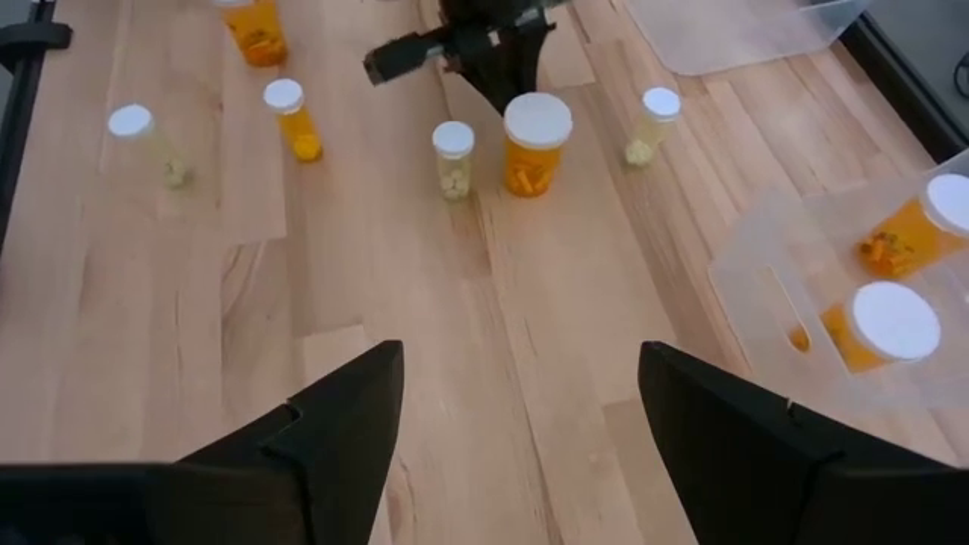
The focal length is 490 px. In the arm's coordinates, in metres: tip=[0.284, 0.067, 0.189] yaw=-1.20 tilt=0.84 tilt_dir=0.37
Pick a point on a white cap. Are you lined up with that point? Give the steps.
White cap: pixel (536, 112)
Spot straight below the gripper: (496, 467)
Offset right in the image ≈ 0.026 m
Offset up in the image ≈ 0.216 m
Image right, in the arm's axes = (cos(yaw), sin(yaw)) = (cos(-1.20), sin(-1.20)) = (0.362, -0.932)
Image up, in the arm's axes = (-sin(yaw), cos(yaw)) = (0.932, 0.362)
Move = offset right × image right + offset up × image up = 0.026 × (0.362, -0.932) + 0.216 × (0.932, 0.362) = (0.211, 0.054) m
Goal = tip + move = (0.284, 0.067) + (0.211, 0.054) = (0.495, 0.121) m
Length of the move = √(0.211² + 0.054²) = 0.218 m
Lined up (within 0.02 m)? 0.218 ≥ 0.02, so no
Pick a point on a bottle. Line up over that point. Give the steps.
Bottle: pixel (283, 91)
Spot straight below the gripper: (496, 467)
Offset right in the image ≈ -0.146 m
Offset up in the image ≈ 0.232 m
Image right, in the arm's axes = (cos(yaw), sin(yaw)) = (cos(-1.20), sin(-1.20)) = (0.362, -0.932)
Image up, in the arm's axes = (-sin(yaw), cos(yaw)) = (0.932, 0.362)
Move = offset right × image right + offset up × image up = -0.146 × (0.362, -0.932) + 0.232 × (0.932, 0.362) = (0.163, 0.220) m
Goal = tip + move = (0.284, 0.067) + (0.163, 0.220) = (0.447, 0.287) m
Length of the move = √(0.163² + 0.220²) = 0.274 m
Lined up already (within 0.02 m)? 0.274 ≥ 0.02, so no
